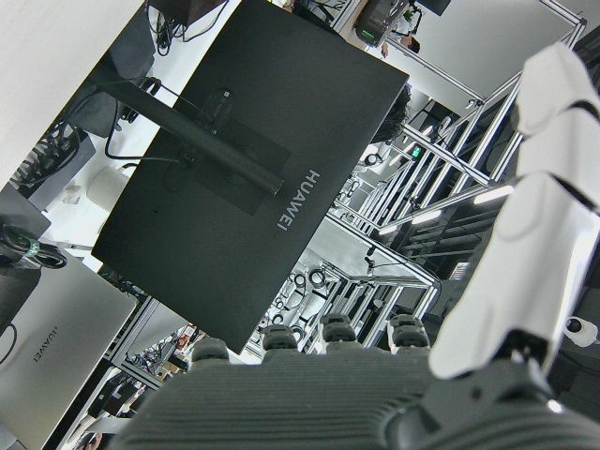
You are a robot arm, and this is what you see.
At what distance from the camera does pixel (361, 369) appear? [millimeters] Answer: Seen from the camera, pixel (361, 369) lies at a depth of 93 mm.
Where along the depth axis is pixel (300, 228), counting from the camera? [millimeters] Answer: Pixel (300, 228) has a depth from the camera of 698 mm.
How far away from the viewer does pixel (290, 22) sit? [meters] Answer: From the viewpoint of this photo, pixel (290, 22) is 0.728 m away.
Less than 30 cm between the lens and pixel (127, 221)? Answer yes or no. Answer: No.
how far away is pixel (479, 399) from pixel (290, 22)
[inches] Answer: The actual distance between pixel (290, 22) and pixel (479, 399) is close to 29.8 in.
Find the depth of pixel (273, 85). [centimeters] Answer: Pixel (273, 85) lies at roughly 71.7 cm from the camera.
